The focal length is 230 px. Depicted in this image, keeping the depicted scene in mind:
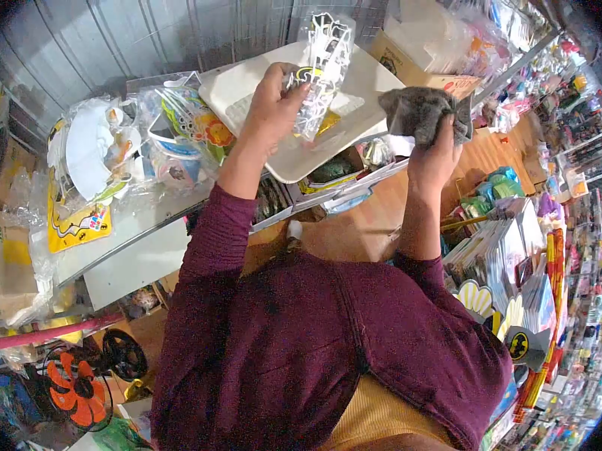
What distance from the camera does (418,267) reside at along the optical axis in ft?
1.105

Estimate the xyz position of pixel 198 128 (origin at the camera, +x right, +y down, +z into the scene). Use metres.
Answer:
(-0.153, -0.146, 0.300)

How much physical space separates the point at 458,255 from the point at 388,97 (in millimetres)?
701

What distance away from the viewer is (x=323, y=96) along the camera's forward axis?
0.870ft

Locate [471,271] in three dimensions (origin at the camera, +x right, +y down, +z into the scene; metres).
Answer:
(0.549, 0.145, 0.583)

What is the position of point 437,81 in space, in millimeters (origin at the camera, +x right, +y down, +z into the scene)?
(289, -305, 354)

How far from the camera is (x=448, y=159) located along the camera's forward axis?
0.793 ft

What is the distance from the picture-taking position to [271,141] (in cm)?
24.9

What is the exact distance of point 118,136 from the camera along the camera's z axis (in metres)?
0.241

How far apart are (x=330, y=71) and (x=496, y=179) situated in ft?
6.608

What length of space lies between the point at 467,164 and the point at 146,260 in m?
2.672

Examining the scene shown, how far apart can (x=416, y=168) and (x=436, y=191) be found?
42 mm

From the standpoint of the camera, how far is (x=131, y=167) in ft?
0.882

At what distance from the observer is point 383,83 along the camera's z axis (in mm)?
422

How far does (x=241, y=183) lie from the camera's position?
0.259 metres

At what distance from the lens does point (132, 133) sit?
25.6 centimetres
